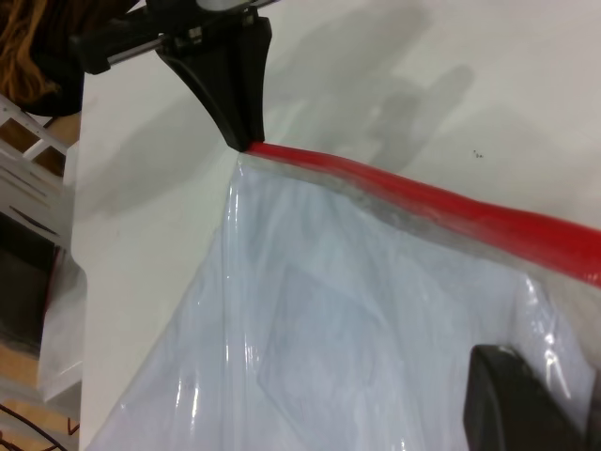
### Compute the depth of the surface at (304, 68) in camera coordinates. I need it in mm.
436 millimeters

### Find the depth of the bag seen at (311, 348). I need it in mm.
301 millimeters

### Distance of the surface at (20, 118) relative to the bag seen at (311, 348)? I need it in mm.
1243 millimeters

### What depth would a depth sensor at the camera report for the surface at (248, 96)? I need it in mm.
308 millimeters

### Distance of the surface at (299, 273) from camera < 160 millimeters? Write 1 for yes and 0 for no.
0

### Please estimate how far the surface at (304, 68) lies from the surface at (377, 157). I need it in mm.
128 millimeters

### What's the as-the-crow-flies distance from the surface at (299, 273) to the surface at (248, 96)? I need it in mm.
104 millimeters

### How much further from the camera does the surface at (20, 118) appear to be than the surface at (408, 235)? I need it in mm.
1029 millimeters

